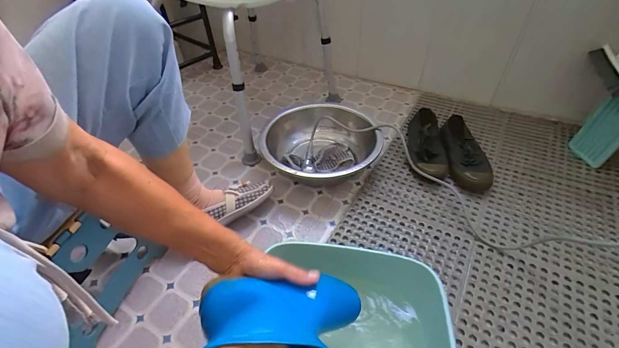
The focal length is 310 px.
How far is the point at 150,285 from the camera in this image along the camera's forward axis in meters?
0.65

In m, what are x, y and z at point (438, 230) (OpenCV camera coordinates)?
(0.297, 0.130, 0.709)

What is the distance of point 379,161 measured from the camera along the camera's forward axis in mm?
898

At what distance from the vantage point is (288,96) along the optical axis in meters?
1.25

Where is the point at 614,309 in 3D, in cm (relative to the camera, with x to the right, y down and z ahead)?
(56.2, 24.9, 56.7)

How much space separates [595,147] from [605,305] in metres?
0.47

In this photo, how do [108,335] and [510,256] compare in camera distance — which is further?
[510,256]

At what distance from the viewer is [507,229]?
0.71 metres

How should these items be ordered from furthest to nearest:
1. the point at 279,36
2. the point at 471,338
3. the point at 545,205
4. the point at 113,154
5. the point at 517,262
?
1. the point at 279,36
2. the point at 545,205
3. the point at 517,262
4. the point at 471,338
5. the point at 113,154

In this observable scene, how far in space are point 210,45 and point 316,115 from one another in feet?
2.61

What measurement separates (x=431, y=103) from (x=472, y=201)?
0.47 metres

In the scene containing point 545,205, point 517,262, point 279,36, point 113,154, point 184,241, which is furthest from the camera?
point 279,36

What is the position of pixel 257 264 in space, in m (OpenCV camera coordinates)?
(-0.074, 0.130, 0.440)

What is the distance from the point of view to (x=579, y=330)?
0.55 metres

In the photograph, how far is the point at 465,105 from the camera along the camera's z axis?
1.12 meters

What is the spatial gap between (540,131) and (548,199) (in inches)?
11.81

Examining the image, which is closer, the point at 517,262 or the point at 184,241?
the point at 184,241

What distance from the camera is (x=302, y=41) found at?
51.06 inches

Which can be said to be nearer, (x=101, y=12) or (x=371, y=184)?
(x=101, y=12)

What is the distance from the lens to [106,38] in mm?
434

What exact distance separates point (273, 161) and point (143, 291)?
1.310ft

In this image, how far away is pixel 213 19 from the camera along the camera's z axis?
1.34 m

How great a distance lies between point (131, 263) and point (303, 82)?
0.98 m
